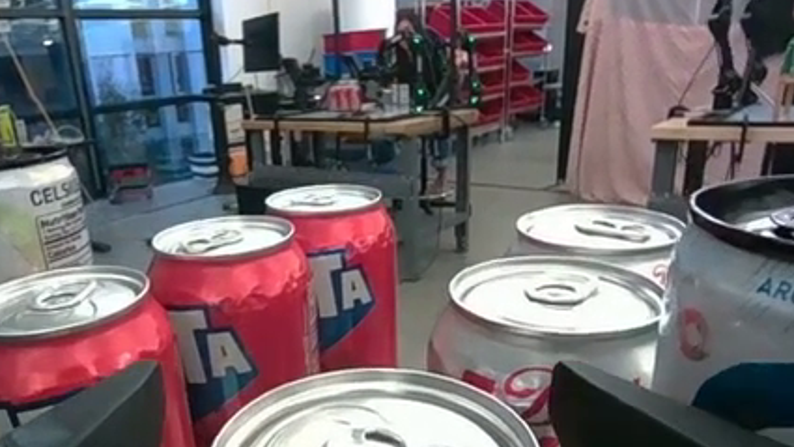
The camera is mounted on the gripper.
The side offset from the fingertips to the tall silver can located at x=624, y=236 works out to 3.5 inches to the right.
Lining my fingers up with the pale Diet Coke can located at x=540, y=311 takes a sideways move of 1.7 inches to the right.
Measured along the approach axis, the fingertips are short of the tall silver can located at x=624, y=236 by 3.6 inches.
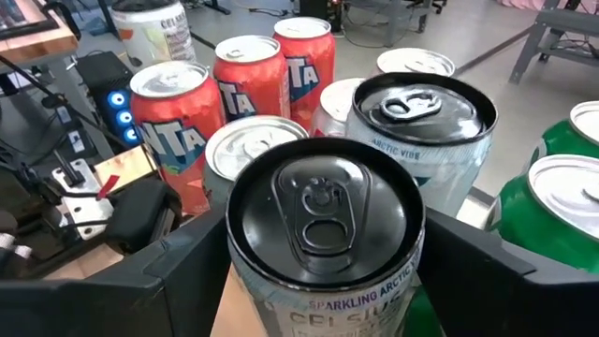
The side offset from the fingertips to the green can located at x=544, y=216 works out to 3.6 inches to the right.
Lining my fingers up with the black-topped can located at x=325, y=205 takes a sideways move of 0.1 inches to the left.
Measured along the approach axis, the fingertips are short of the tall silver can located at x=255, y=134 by 2.5 inches.
